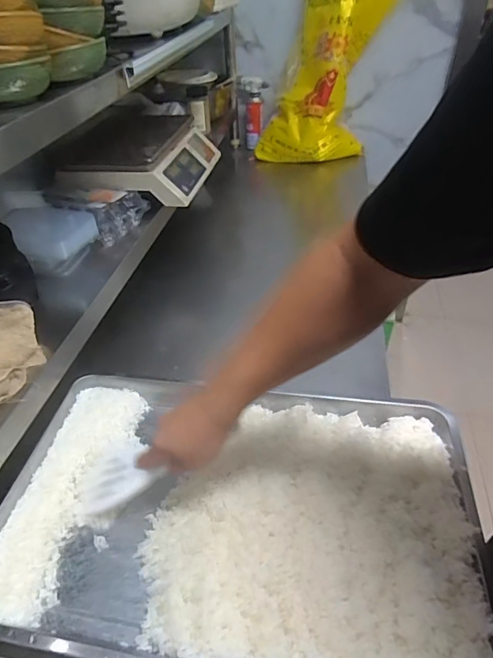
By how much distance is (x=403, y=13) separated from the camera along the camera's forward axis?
1.467 meters

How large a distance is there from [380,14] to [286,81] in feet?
1.055

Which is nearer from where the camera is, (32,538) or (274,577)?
(274,577)

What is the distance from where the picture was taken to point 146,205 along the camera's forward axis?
0.916 metres

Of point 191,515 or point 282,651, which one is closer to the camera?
point 282,651

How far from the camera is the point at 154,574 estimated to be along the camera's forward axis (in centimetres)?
50.7

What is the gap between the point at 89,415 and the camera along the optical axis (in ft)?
2.260

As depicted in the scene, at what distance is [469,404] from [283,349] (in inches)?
56.24

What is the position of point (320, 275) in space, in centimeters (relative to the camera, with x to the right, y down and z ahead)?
(6.7, -4.8, 42.3)

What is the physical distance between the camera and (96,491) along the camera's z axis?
22.73 inches

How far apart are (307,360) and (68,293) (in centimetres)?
52.9

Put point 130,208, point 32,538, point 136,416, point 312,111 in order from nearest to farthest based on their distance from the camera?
1. point 32,538
2. point 136,416
3. point 130,208
4. point 312,111

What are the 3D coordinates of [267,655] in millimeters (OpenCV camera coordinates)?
(20, 317, 425)

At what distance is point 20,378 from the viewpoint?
58.2 centimetres

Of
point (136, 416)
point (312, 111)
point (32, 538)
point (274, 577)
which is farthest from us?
point (312, 111)

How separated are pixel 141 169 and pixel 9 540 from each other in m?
0.739

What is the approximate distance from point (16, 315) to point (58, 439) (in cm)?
19.1

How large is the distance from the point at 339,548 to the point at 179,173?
828mm

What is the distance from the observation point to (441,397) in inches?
65.73

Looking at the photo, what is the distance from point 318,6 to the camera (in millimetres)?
1355

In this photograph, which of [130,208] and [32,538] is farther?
[130,208]

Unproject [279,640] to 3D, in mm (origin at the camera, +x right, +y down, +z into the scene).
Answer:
(32, 308, 434)

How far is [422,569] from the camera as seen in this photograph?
465 millimetres
